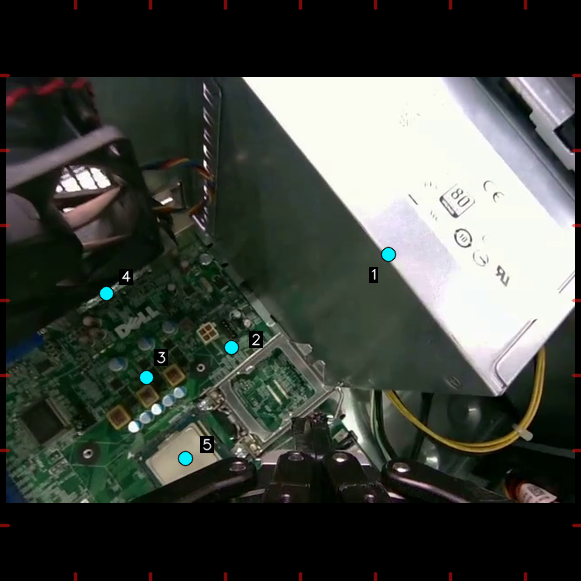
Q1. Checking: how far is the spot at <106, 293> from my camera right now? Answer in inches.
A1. 8.5 inches, roughly.

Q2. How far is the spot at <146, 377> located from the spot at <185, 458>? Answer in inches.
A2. Just about 2.0 inches.

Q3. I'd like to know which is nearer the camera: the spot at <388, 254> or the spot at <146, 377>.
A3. Closer: the spot at <388, 254>

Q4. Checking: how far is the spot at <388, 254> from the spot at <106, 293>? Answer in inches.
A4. I get 7.2 inches.

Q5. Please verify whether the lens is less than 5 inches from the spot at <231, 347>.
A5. Nope

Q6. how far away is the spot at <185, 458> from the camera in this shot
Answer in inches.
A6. Close to 7.8 inches.

